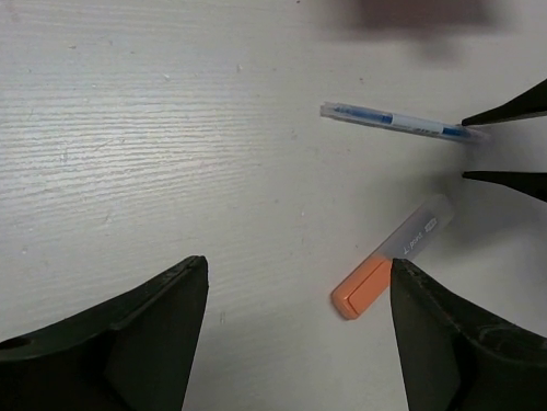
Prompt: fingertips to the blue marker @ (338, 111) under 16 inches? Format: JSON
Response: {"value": true}

